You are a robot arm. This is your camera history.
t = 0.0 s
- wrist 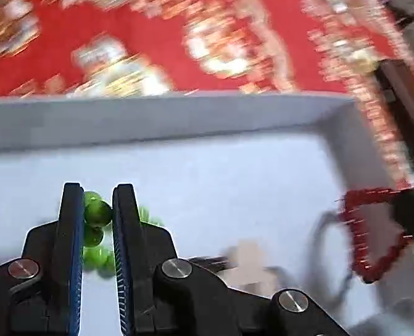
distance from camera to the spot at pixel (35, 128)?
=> The camera sees the spot at pixel (35, 128) at a depth of 14.8 centimetres.
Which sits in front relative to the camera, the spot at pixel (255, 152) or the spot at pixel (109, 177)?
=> Of the spot at pixel (109, 177) and the spot at pixel (255, 152), the one nearer the lens is the spot at pixel (109, 177).
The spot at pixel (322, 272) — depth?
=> In camera coordinates, the spot at pixel (322, 272) has a depth of 22.1 centimetres.
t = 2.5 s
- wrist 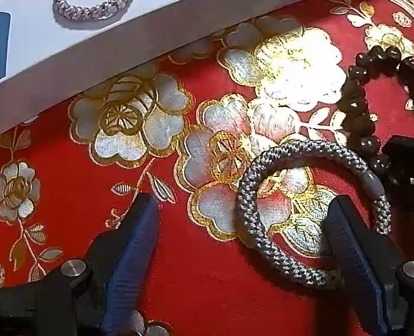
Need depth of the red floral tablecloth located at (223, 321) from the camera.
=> The range from the camera to the red floral tablecloth located at (223, 321) is 11.4 centimetres.
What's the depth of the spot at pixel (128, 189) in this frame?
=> The picture puts the spot at pixel (128, 189) at a depth of 13.6 centimetres.
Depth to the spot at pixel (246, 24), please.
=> Relative to the camera, the spot at pixel (246, 24) sits at a depth of 16.4 centimetres.
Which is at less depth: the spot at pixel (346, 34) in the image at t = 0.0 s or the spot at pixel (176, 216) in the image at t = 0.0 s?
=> Looking at the spot at pixel (346, 34) in the image at t = 0.0 s and the spot at pixel (176, 216) in the image at t = 0.0 s, what sits nearer the lens is the spot at pixel (176, 216) in the image at t = 0.0 s.
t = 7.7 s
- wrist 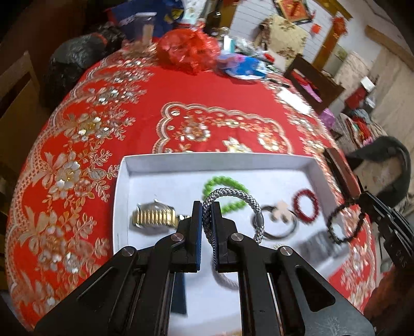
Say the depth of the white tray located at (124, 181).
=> Relative to the camera, the white tray located at (124, 181) sits at a depth of 17.4 centimetres.
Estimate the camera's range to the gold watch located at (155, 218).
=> The camera's distance to the gold watch located at (155, 218) comes out to 16.1 centimetres.
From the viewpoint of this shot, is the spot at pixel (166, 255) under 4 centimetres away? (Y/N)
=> N
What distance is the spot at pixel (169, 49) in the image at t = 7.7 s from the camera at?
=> The picture puts the spot at pixel (169, 49) in the image at t = 7.7 s at a depth of 37.6 centimetres.
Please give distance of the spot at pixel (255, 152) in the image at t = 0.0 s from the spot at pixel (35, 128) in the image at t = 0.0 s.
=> Straight-line distance, the spot at pixel (255, 152) in the image at t = 0.0 s to the spot at pixel (35, 128) in the image at t = 0.0 s: 13.0 centimetres.
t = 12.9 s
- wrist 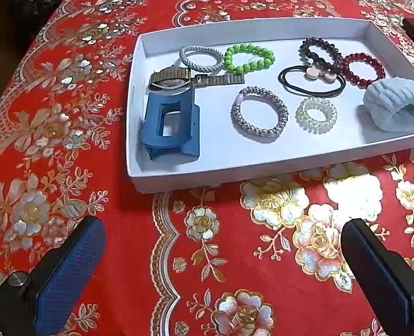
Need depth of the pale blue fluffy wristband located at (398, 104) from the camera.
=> The pale blue fluffy wristband located at (398, 104) lies at roughly 22.4 centimetres from the camera.
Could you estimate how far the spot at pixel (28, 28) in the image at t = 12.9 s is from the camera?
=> The picture puts the spot at pixel (28, 28) in the image at t = 12.9 s at a depth of 65.0 centimetres.
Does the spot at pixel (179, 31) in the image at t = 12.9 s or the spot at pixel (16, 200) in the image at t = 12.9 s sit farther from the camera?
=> As for the spot at pixel (179, 31) in the image at t = 12.9 s and the spot at pixel (16, 200) in the image at t = 12.9 s, the farther away is the spot at pixel (179, 31) in the image at t = 12.9 s.
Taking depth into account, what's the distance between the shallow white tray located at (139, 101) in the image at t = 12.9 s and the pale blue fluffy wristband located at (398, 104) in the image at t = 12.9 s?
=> Measured point to point, the shallow white tray located at (139, 101) in the image at t = 12.9 s and the pale blue fluffy wristband located at (398, 104) in the image at t = 12.9 s are 26.7 centimetres apart.
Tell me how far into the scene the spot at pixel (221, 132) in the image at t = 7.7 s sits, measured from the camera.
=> Measured from the camera, the spot at pixel (221, 132) in the image at t = 7.7 s is 28.3 centimetres away.
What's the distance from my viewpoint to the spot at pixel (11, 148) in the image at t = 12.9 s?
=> The spot at pixel (11, 148) in the image at t = 12.9 s has a depth from the camera of 28.6 centimetres.
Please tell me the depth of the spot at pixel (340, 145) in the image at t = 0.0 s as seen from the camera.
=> Looking through the camera, the spot at pixel (340, 145) in the image at t = 0.0 s is about 26.7 centimetres away.
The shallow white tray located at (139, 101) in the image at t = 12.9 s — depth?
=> The camera sees the shallow white tray located at (139, 101) in the image at t = 12.9 s at a depth of 29.2 centimetres.
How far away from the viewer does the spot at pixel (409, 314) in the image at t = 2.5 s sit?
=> The estimated depth of the spot at pixel (409, 314) in the image at t = 2.5 s from the camera is 6.3 centimetres.
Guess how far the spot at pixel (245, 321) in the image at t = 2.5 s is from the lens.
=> The scene depth at the spot at pixel (245, 321) in the image at t = 2.5 s is 11.3 centimetres.
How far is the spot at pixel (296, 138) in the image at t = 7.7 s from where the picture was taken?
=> The picture puts the spot at pixel (296, 138) in the image at t = 7.7 s at a depth of 34.4 centimetres.
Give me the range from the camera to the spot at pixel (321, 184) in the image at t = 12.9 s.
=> The camera is separated from the spot at pixel (321, 184) in the image at t = 12.9 s by 23.9 centimetres.
